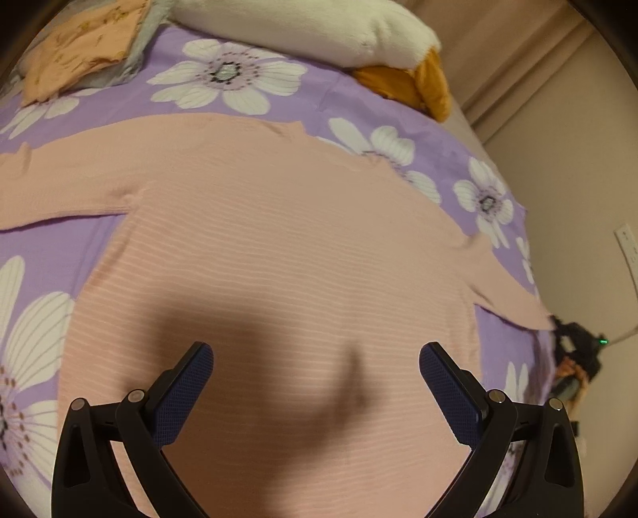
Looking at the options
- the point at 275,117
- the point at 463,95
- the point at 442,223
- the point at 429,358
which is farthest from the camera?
the point at 463,95

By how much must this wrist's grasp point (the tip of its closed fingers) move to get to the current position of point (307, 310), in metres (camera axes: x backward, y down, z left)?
(-0.048, -0.008, 0.007)

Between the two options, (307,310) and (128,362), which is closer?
(128,362)

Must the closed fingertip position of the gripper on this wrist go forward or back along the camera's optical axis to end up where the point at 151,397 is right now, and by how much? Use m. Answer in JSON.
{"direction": "back", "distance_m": 0.070}

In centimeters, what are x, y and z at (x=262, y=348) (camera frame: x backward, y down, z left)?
(-15.1, 4.8, 3.6)

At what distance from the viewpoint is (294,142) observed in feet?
0.88

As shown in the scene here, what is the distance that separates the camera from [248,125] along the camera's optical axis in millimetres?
250

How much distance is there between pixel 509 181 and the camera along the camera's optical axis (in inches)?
36.88

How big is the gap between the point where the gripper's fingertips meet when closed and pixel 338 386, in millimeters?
55

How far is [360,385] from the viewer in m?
0.17

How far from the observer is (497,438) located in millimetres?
42

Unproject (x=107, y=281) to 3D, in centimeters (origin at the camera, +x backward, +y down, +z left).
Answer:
(-12.0, 0.5, 14.1)

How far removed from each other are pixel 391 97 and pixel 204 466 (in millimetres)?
544

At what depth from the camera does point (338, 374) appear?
0.540 ft

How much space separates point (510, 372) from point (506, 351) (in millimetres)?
35

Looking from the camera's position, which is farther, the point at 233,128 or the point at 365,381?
the point at 233,128

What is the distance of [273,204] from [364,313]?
0.401ft

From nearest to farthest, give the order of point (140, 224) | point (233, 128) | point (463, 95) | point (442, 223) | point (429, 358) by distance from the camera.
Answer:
1. point (429, 358)
2. point (140, 224)
3. point (233, 128)
4. point (442, 223)
5. point (463, 95)

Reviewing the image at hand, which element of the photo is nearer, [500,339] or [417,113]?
[500,339]

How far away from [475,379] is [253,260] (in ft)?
0.52

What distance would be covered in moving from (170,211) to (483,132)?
156.3 cm

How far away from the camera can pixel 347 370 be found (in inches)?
6.65

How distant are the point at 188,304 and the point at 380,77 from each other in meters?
0.46

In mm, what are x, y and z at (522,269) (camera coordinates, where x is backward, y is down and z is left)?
(-463, -10, -516)

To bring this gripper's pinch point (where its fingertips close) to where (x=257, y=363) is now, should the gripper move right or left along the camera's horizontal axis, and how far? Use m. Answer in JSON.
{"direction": "left", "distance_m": 0.038}

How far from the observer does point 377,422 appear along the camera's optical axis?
6.22 inches

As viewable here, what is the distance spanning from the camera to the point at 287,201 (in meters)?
0.22
